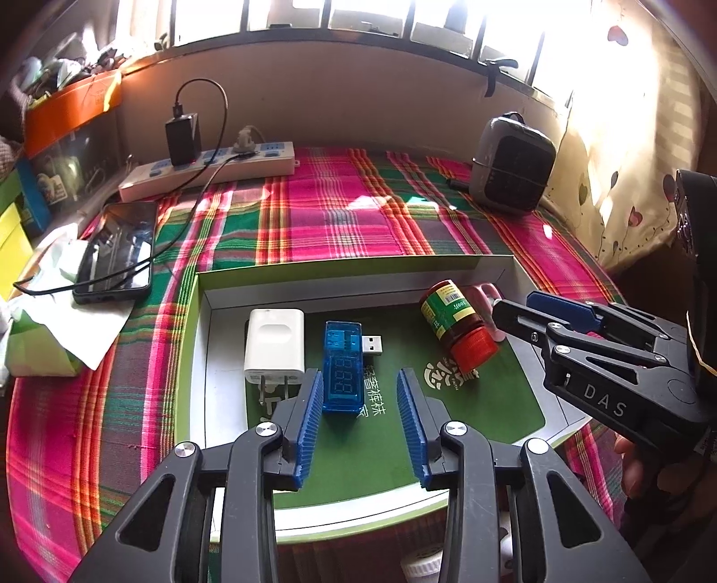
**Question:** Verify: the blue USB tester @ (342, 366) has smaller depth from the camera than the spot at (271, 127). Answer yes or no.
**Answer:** yes

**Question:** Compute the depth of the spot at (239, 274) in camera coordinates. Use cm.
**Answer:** approx. 15.8 cm

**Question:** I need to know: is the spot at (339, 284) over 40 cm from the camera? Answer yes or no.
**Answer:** no

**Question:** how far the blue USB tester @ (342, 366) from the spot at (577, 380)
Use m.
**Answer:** approx. 0.115 m

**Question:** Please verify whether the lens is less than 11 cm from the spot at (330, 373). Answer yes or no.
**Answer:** no

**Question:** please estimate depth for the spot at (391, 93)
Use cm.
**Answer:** approx. 37.4 cm

